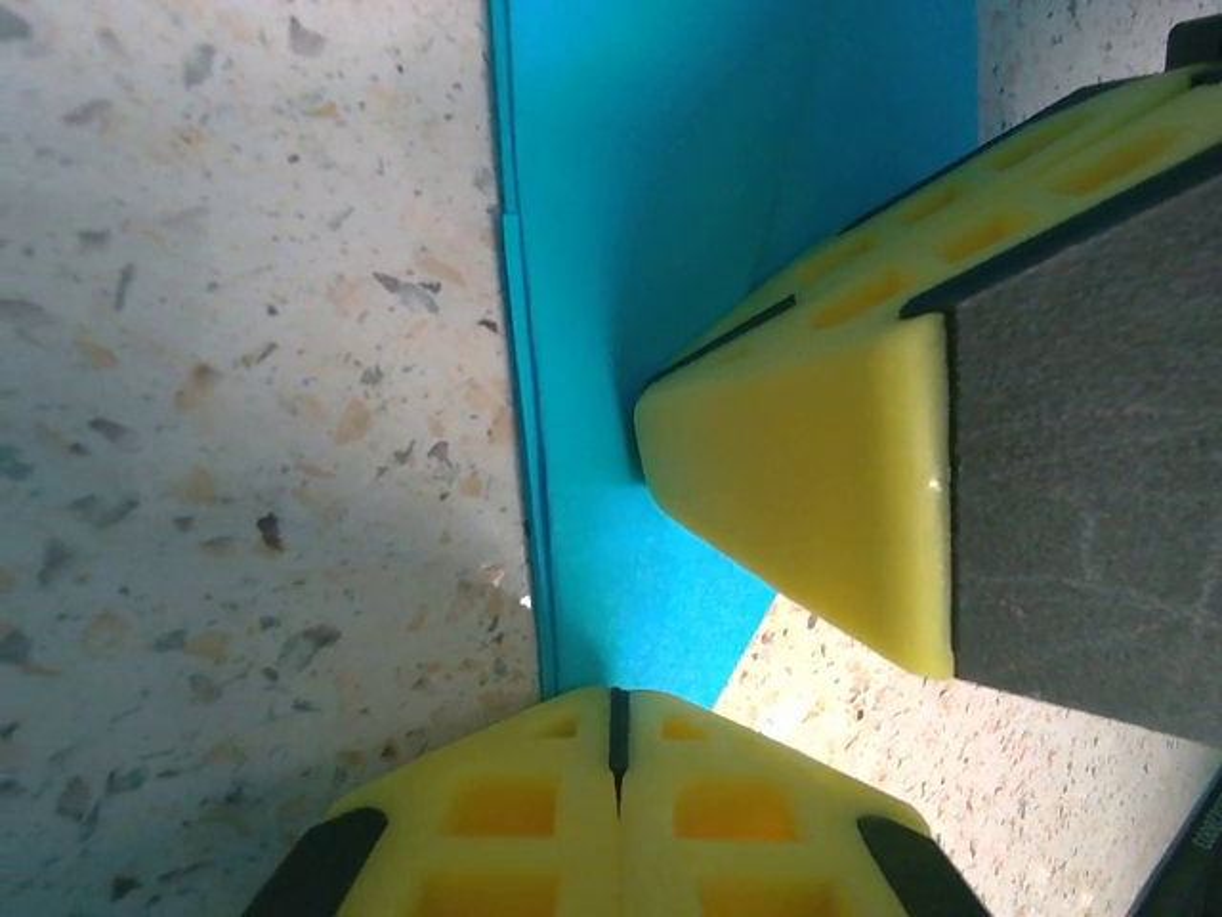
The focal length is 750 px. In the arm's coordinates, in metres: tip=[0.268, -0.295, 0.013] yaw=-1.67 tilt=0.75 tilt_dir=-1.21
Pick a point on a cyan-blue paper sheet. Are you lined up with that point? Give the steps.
Cyan-blue paper sheet: at (690, 142)
Where the gripper would land if lowered straight down: (603, 719)
Offset right in the image ≈ 0.013 m
Offset up in the image ≈ 0.073 m
Image right, in the arm's axes = (cos(yaw), sin(yaw)) = (cos(-1.67), sin(-1.67)) = (-0.099, -0.995)
Image up, in the arm's axes = (-sin(yaw), cos(yaw)) = (0.995, -0.099)
Move = offset right × image right + offset up × image up = 0.013 × (-0.099, -0.995) + 0.073 × (0.995, -0.099) = (0.071, -0.020) m
New position = tip + move = (0.268, -0.295) + (0.071, -0.020) = (0.339, -0.315) m
Length of the move = √(0.071² + (-0.020)²) = 0.074 m
Lined up (within 0.02 m)? 0.074 ≥ 0.02, so no
